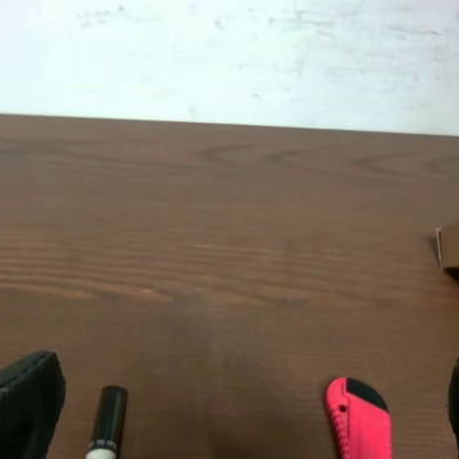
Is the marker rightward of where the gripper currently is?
no

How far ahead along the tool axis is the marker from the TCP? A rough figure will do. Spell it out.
nine centimetres

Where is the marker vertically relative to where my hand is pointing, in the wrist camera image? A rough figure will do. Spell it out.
down thirteen centimetres

